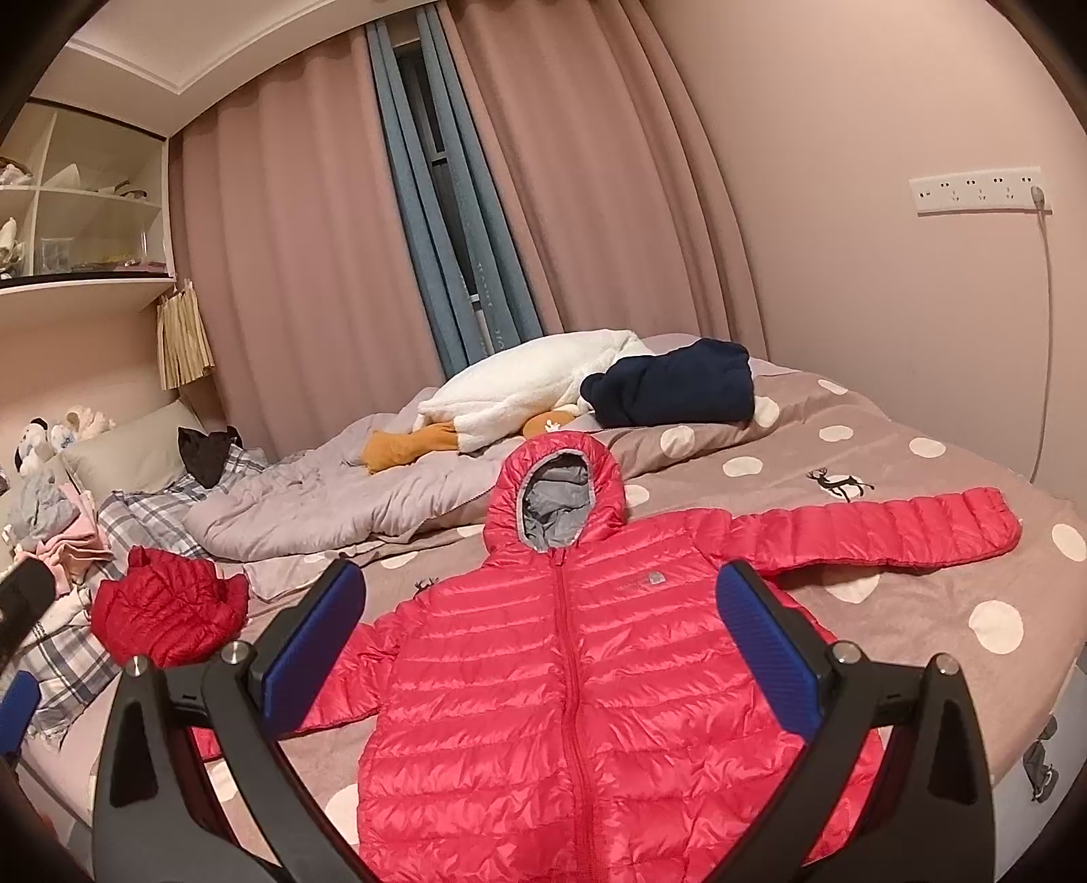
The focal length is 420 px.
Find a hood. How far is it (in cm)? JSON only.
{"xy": [556, 494], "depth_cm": 61.4}
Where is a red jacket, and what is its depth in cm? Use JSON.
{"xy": [575, 718], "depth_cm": 24.4}
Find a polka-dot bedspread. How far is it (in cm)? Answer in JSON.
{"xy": [816, 443], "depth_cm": 57.8}
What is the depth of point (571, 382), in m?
0.849
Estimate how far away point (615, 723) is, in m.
0.228
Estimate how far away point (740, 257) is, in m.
1.347
